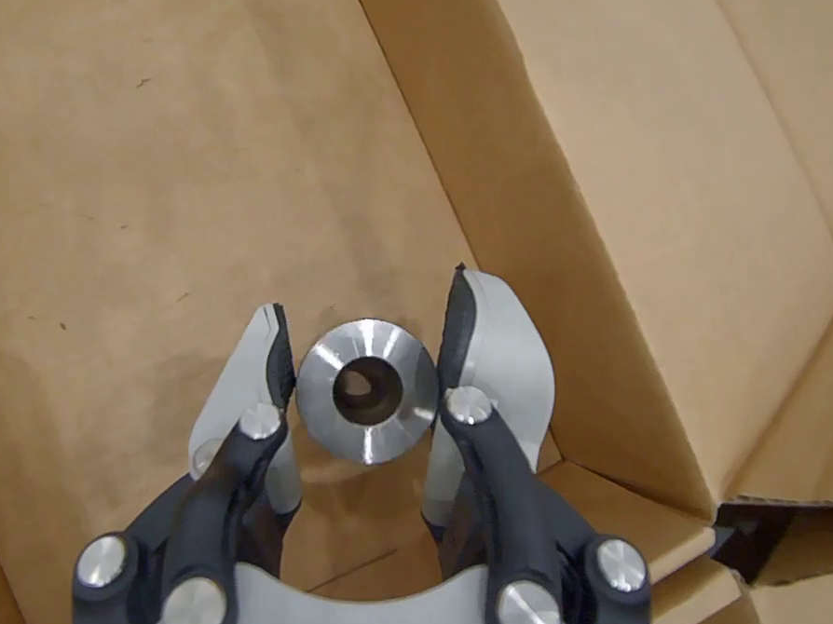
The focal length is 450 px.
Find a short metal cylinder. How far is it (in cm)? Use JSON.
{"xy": [365, 391], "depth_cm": 12.1}
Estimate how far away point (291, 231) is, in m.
0.171
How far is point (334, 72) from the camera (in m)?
0.179
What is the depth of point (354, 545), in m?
0.162
